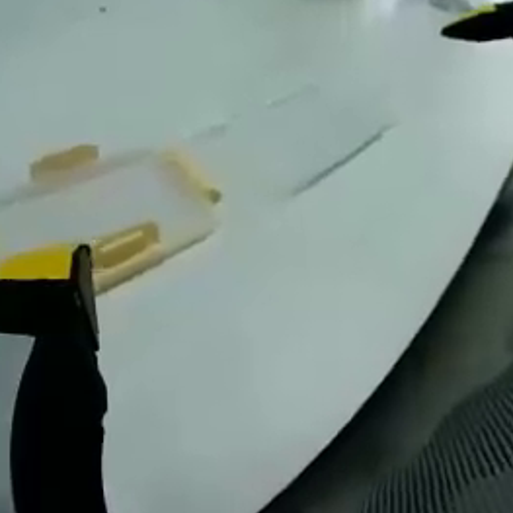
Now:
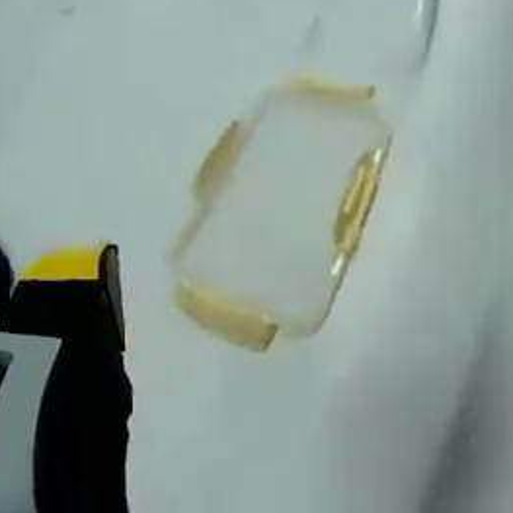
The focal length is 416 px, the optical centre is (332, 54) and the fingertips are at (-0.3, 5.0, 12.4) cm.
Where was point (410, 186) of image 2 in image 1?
[184, 280]
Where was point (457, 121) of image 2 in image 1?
[271, 259]
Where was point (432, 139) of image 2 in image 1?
[235, 259]
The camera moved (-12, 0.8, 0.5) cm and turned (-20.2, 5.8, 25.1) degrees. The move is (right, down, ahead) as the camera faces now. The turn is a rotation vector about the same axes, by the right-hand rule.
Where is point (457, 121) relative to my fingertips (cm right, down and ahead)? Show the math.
Match in image 1: (271, 259)
Lens distortion: noticeable, but triangulation still works here
Corrected for the turn = (271, 259) rotated by (20.2, -5.8, -25.1) degrees = (292, 117)
Shift in x = 292 - 457 = -165 px
Pixels from centre = 292 - 332 = -40 px
Depth = (focal length * move right - pixels from centre * move ahead) / shift = (416 * (-12) - (-40) * 0.5) / (-165) = (-4992 - (-20)) / (-165) = -4972 / (-165) = 30.1 cm
Right of the camera ~ 9.5 cm
Down from the camera ~ 5.1 cm
Offset = (right, down, depth) - fingertips = (9.5, 5.1, 30.1) - (-0.3, 5.0, 12.4) = (9.8, 0.1, 17.7) cm
If I closed now, would that point be between the fingertips? no
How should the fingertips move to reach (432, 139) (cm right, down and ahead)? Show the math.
Match in image 1: (235, 259)
Lens distortion: noticeable, but triangulation still works here
Corrected for the turn = (235, 259) rotated by (20.2, -5.8, -25.1) degrees = (262, 131)
Shift in x = 262 - 432 = -170 px
Pixels from centre = 262 - 332 = -70 px
Depth = (focal length * move right - pixels from centre * move ahead) / shift = (416 * (-12) - (-70) * 0.5) / (-170) = (-4992 - (-35)) / (-170) = -4957 / (-170) = 29.2 cm
Right of the camera ~ 7.3 cm
Down from the camera ~ 6.2 cm
Offset = (right, down, depth) - fingertips = (7.3, 6.2, 29.2) - (-0.3, 5.0, 12.4) = (7.6, 1.2, 16.8) cm
If I closed now, would that point be between the fingertips? no
